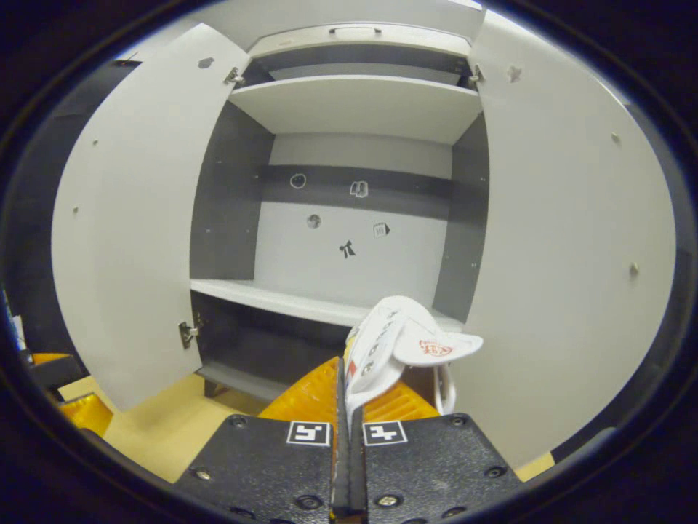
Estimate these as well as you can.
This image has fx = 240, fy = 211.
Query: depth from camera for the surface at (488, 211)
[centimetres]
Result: Its depth is about 29.9 cm.
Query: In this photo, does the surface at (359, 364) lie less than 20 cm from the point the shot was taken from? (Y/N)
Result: Y
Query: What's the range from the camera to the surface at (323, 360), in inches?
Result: I'd say 21.0 in.
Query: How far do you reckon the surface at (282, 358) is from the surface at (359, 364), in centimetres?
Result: About 47.8 cm apart.
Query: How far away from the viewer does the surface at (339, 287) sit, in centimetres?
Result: It's about 57.0 cm away.
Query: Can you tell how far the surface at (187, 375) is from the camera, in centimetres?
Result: Somewhere near 34.9 cm.
